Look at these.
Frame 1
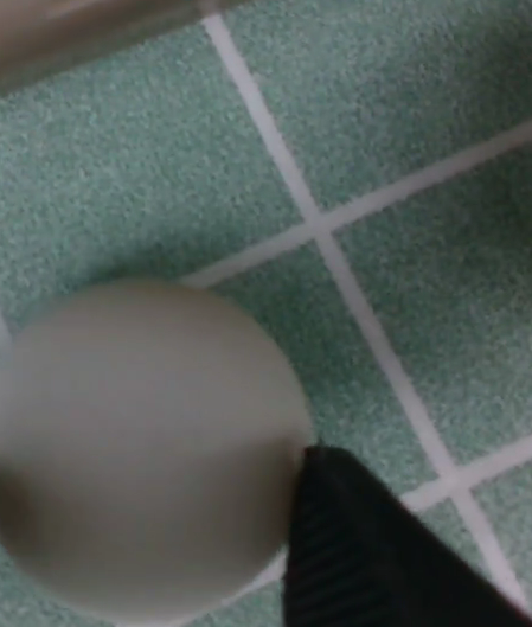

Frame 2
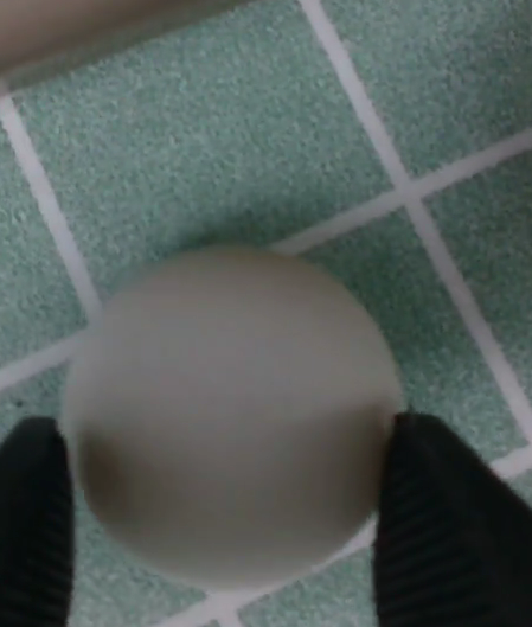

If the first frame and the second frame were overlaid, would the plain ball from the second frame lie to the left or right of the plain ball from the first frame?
right
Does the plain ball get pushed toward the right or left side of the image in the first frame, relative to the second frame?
left
